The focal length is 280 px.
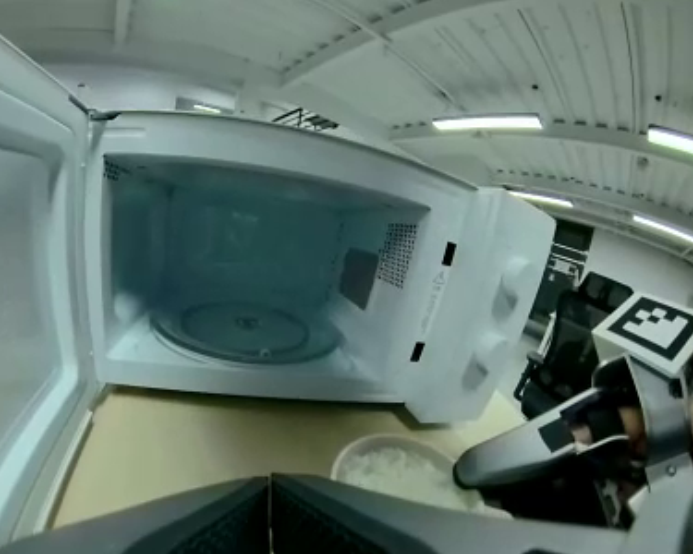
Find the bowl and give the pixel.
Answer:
(392, 460)

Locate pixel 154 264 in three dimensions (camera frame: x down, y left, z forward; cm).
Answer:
(-3.0, 29.2, 37.0)

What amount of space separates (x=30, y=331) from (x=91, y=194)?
11.6 cm

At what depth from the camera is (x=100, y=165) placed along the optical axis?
16.0 centimetres

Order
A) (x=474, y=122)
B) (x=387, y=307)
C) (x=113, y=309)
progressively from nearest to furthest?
(x=113, y=309)
(x=387, y=307)
(x=474, y=122)

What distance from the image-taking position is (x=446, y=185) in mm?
267

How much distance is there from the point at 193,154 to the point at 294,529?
237 mm

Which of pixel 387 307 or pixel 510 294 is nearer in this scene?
pixel 510 294

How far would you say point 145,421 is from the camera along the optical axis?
0.588 ft

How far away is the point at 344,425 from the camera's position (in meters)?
0.262

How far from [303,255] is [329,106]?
4.006m

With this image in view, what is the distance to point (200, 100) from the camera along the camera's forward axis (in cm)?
364.4

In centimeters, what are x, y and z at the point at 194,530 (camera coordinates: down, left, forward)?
(6.4, 3.5, 4.5)

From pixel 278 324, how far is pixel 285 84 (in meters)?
3.786

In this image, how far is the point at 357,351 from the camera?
339 mm

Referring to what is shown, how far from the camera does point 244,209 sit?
0.442m

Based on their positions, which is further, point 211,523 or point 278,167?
point 278,167

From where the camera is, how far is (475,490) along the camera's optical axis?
0.481ft
